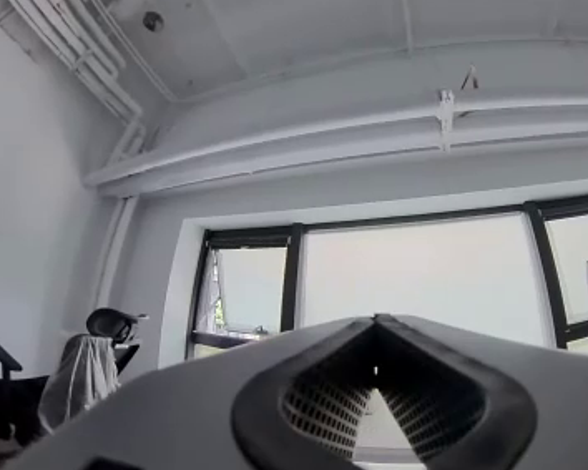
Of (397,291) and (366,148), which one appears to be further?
(397,291)

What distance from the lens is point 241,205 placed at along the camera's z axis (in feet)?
6.127

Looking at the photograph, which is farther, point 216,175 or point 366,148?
point 216,175

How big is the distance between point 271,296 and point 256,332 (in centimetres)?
35.8

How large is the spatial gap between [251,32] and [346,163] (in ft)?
5.071

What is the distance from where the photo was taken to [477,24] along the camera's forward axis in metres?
1.237

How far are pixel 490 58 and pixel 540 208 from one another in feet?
4.037

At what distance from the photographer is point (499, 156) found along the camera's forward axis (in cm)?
111.3

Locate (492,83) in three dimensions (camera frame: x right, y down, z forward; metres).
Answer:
(1.312, -1.037, 1.157)

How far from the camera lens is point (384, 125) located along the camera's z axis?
1.167 meters

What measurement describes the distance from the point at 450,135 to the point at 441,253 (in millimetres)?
788

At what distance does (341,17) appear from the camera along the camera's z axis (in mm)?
1572

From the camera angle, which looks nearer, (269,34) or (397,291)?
(397,291)

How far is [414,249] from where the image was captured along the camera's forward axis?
1.536 metres

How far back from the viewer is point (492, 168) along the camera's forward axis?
1.119m

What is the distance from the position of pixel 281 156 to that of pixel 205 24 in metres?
1.635

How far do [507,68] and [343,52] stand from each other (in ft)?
4.630

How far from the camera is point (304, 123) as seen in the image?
1168mm

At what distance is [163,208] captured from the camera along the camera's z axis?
2.302 meters

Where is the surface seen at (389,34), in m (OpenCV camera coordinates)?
(0.704, -1.688, 1.587)

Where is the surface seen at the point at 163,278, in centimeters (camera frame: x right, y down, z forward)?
(-102.4, 34.7, 200.2)
